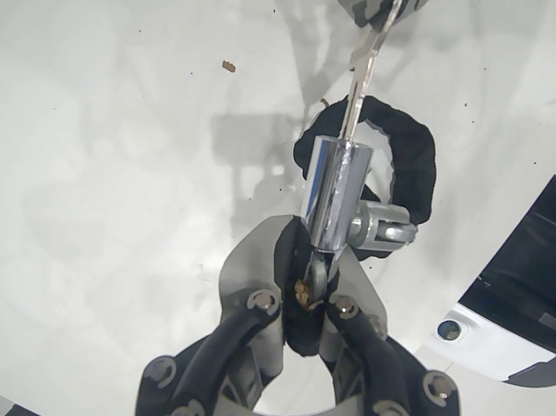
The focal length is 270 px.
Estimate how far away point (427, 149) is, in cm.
20.9
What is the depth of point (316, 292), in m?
0.093
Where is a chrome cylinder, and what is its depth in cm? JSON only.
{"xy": [339, 163], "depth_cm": 7.7}
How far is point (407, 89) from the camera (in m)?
0.213
